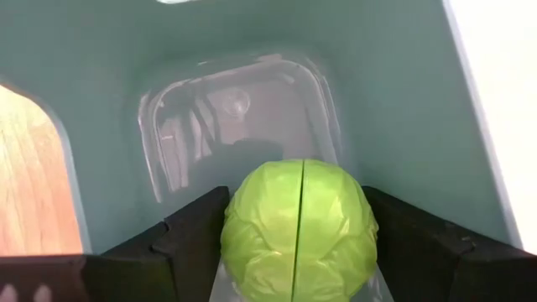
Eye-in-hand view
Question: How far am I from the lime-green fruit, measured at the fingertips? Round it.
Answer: Roughly 3 cm.

